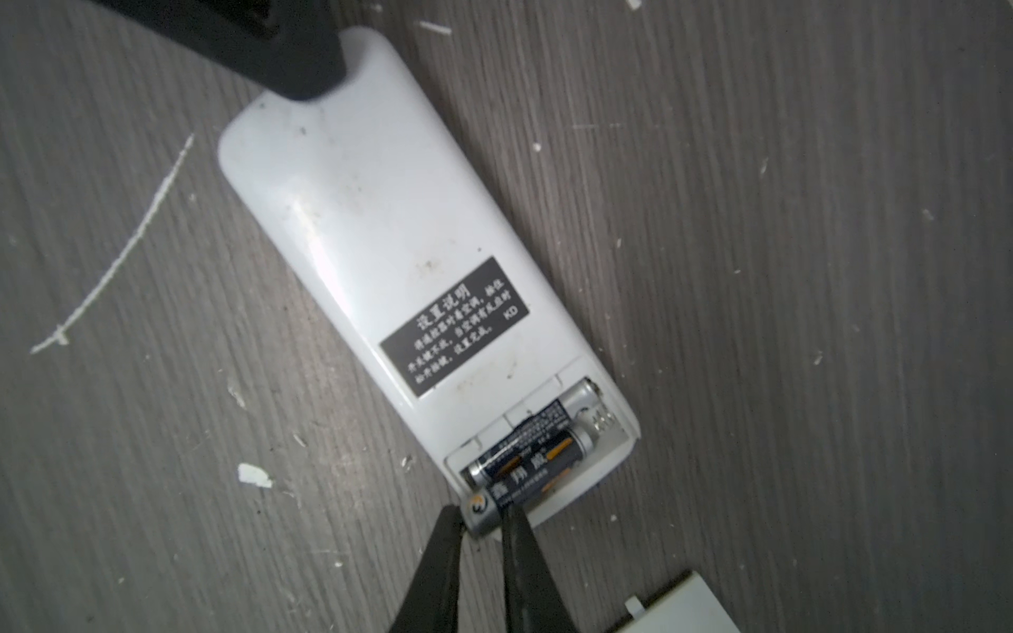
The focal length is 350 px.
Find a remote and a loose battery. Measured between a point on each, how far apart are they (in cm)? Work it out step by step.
Remote: pixel (372, 219), depth: about 8.9 cm
Loose battery: pixel (526, 476), depth: about 9.7 cm
Difference in the image plane: about 7.5 cm
Depth difference = 9.7 - 8.9 = 0.8 cm
Straight-line distance = sqrt(difference in the image plane^2 + depth difference^2) = sqrt(7.5^2 + 0.8^2) = 7.5 cm
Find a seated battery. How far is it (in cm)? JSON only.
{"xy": [542, 422], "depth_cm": 9.9}
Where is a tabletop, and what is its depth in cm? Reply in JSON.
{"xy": [768, 275], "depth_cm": 11.3}
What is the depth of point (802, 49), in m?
0.106
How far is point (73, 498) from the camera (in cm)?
11.2
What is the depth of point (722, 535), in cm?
12.3
